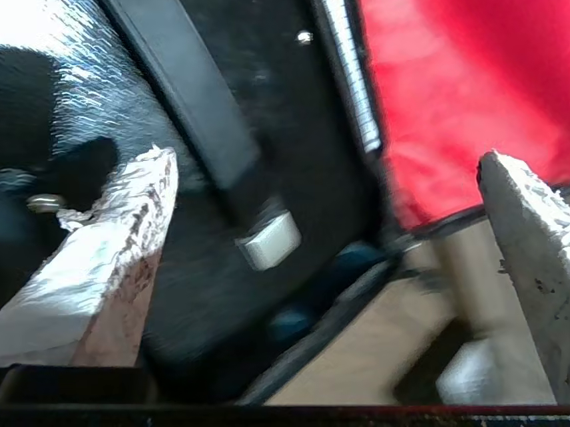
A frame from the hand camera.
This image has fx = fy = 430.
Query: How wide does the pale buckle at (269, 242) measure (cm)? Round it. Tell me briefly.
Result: The real width of the pale buckle at (269, 242) is roughly 3 cm.
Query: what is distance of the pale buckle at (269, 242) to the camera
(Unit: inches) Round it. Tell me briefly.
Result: The camera sees the pale buckle at (269, 242) at a depth of 10 in.
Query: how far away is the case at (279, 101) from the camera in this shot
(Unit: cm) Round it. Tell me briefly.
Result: In camera coordinates, the case at (279, 101) has a depth of 23 cm.
